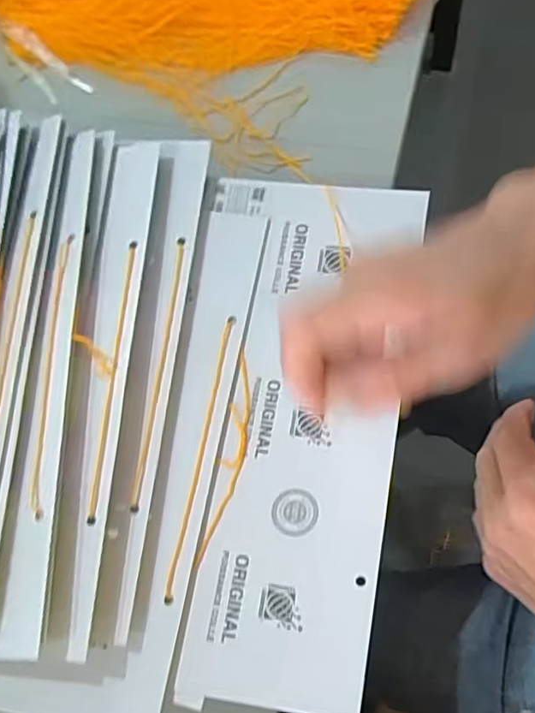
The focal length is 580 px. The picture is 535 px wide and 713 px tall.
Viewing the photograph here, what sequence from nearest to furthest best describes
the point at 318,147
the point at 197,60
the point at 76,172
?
the point at 76,172, the point at 318,147, the point at 197,60

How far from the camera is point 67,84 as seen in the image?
0.530 meters

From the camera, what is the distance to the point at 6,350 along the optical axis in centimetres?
38.1

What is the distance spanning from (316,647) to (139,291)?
9.75 inches

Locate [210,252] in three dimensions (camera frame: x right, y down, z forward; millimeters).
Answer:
(-36, -65, 406)

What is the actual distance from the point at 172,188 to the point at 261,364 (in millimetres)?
140

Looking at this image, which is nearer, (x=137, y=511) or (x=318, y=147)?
(x=137, y=511)

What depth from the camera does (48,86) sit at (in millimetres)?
531

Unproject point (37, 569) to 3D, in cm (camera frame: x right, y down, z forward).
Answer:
(-12.7, 11.9, 31.9)

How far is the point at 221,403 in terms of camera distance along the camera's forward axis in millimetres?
370

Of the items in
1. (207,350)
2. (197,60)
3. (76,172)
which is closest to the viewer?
(207,350)

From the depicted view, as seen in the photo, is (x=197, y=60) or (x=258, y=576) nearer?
(x=258, y=576)

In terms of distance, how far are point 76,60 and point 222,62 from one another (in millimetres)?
119

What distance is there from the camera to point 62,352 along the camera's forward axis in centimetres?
37.4

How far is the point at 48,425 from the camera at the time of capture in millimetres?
357

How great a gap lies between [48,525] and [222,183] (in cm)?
25.1

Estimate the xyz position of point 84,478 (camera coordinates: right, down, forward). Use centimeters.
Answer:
(-10.7, 7.4, 34.6)

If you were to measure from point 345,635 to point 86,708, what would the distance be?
151 millimetres

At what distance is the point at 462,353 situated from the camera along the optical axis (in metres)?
0.237

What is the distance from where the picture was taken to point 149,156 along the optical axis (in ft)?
1.423

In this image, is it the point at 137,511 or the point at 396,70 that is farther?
the point at 396,70

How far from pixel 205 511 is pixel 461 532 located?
2.626 feet

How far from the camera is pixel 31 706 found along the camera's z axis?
312mm
